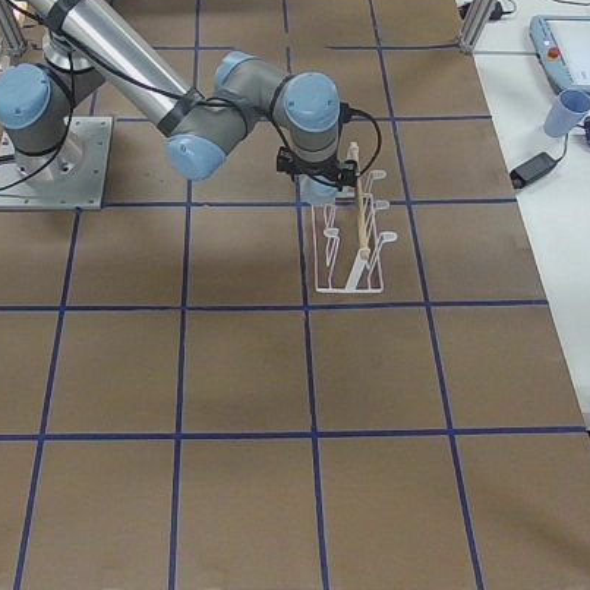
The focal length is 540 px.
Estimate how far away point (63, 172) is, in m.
1.180
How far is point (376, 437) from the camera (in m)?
0.939
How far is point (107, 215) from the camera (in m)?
1.171
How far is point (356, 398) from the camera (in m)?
0.973
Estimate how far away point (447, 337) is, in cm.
102.7
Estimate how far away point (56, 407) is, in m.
0.972
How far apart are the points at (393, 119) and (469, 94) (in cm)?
21.3
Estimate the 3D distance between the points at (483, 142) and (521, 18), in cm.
58.1
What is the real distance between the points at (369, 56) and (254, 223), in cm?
58.5
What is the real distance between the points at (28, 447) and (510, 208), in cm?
106.7
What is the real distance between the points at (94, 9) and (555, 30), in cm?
137.7
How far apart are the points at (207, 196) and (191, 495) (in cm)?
59.2
